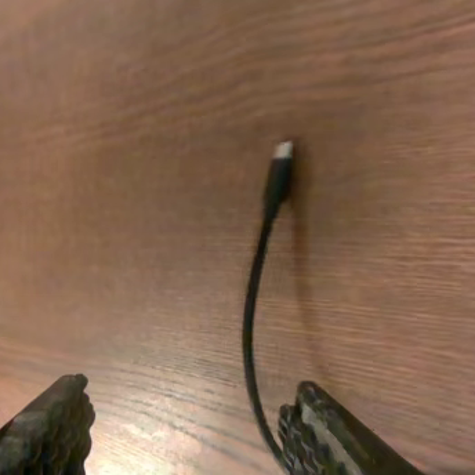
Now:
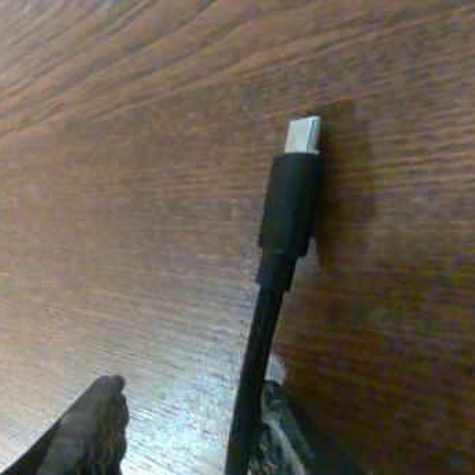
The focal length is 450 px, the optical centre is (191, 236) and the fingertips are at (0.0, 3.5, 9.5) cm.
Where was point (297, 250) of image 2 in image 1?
[283, 204]
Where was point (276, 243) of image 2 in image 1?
[273, 200]
